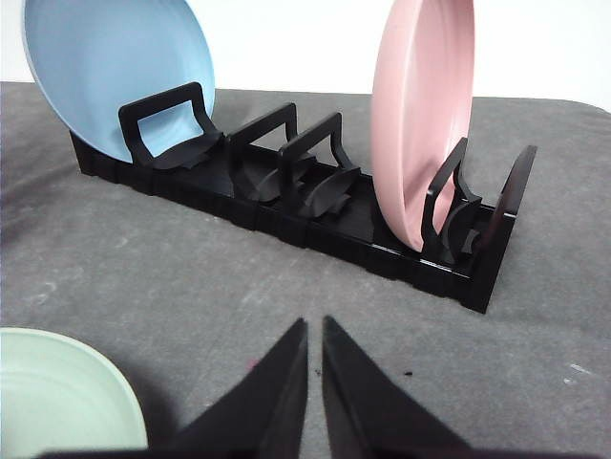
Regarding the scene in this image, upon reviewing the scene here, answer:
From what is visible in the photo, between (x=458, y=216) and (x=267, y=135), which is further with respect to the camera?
(x=267, y=135)

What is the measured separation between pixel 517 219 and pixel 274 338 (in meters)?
0.255

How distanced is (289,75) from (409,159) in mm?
416

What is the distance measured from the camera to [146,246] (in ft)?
1.131

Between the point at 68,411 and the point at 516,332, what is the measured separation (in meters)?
0.261

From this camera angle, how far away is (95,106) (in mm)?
398

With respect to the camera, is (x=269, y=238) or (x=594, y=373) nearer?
(x=594, y=373)

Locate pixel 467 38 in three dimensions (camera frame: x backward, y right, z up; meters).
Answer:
(-0.348, 0.123, 0.152)

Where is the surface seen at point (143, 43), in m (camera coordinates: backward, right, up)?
(-0.443, -0.174, 0.189)

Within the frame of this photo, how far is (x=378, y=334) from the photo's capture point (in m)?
0.276

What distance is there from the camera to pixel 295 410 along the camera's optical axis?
3.61 inches

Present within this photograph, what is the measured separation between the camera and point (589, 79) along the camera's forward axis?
25.33 inches

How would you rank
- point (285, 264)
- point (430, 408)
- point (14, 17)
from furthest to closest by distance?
point (14, 17) > point (285, 264) > point (430, 408)

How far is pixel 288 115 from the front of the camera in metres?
0.409

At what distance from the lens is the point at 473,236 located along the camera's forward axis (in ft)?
1.165

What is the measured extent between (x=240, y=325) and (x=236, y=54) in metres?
0.519

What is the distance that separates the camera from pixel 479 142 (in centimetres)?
54.1

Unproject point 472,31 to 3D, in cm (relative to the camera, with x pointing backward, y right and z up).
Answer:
(-34.4, 12.5, 15.6)

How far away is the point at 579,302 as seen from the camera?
30.5 centimetres

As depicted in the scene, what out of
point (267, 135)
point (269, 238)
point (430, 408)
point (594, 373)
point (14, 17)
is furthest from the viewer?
point (14, 17)

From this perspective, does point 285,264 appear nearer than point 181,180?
Yes

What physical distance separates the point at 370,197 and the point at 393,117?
0.587 feet

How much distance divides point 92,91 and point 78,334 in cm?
23.8
